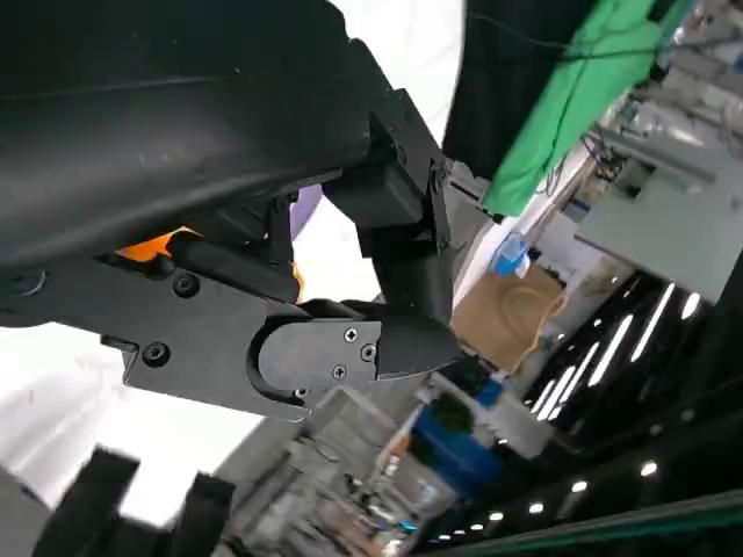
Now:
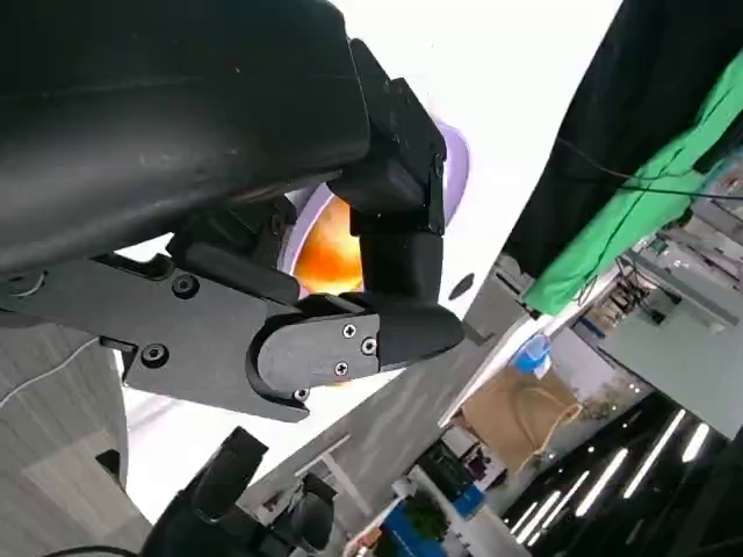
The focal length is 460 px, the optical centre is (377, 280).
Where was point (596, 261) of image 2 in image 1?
[550, 149]
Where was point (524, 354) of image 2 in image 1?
[501, 257]
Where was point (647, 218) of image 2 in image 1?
[601, 88]
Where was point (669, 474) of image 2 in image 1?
[671, 331]
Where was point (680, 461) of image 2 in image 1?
[680, 318]
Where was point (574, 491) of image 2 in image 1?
[586, 364]
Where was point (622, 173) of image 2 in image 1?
[558, 42]
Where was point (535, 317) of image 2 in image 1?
[499, 221]
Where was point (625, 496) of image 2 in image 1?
[633, 358]
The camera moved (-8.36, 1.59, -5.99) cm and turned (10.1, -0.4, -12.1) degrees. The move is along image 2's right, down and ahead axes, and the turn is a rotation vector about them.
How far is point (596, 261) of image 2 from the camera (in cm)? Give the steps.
Same point in image 1: (550, 149)
Lens distortion: small
Without the rotation = (550, 149) rotated by (-10.1, 0.4, 12.1) degrees = (564, 271)
Disparity in x = 564 - 596 = -32 px
Pixels from centre = 564 - 377 = 187 px
Depth = (focal length × move right - pixels from centre × move ahead) / disparity = (460 × (-8.36) - 187 × (-5.99)) / (-32) = (-3845.6 - (-1120.13)) / (-32) = -2725.47 / (-32) = 85.2 cm
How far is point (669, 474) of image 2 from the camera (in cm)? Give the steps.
Same point in image 1: (671, 331)
Lens distortion: small
Without the rotation = (671, 331) rotated by (-10.1, 0.4, 12.1) degrees = (663, 481)
Disparity in y = 481 - 474 = 7 px, too small to triangulate
Depth ≈ 450.8 cm
